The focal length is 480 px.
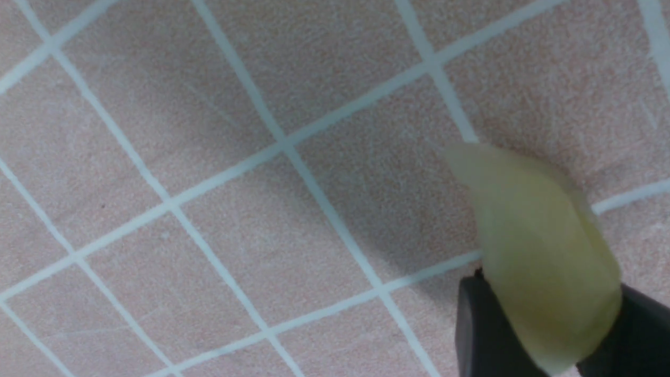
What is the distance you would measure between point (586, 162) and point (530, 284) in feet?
0.104

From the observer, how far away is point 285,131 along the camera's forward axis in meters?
0.121

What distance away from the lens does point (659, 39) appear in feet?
0.317

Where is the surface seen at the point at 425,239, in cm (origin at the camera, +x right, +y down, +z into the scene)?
(2.4, 1.3, 12.6)

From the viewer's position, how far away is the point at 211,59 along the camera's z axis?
0.116 metres

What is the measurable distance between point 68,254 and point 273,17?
0.102m

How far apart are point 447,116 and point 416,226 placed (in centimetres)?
3.0

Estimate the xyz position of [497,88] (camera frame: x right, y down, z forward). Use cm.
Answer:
(3.6, -2.2, 10.7)

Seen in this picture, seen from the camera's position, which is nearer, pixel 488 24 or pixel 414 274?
pixel 488 24

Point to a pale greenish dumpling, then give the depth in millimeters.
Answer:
[537, 246], 101 millimeters

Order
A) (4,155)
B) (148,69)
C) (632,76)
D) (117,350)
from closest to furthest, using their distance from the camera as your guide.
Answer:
(632,76) < (148,69) < (4,155) < (117,350)

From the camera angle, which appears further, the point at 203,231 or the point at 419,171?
the point at 203,231

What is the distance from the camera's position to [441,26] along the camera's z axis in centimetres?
10.3

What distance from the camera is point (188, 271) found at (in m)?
0.146

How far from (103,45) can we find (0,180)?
0.195 feet

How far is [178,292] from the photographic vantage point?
5.92 inches

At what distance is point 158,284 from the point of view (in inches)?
5.92

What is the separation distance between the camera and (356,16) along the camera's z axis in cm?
10.6
